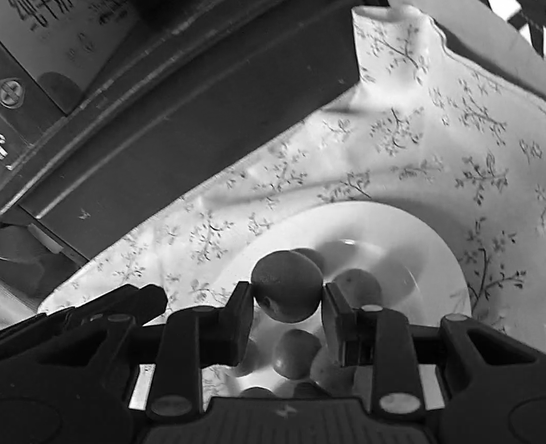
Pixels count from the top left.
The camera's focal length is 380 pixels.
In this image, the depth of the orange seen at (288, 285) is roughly 0.140 m.
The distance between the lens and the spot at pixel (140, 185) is 0.406 m.
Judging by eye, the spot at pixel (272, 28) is 0.314 m from the camera.
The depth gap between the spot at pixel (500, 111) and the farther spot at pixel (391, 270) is 0.050 m.
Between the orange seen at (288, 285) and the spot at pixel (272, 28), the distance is 0.260 m.
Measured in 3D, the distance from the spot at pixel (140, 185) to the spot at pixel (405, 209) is 0.277 m.
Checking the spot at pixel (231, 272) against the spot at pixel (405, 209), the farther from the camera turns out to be the spot at pixel (231, 272).
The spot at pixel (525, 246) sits 0.208 m from the camera.
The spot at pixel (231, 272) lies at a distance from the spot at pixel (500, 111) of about 0.236 m.
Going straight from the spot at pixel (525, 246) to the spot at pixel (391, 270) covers 0.092 m.
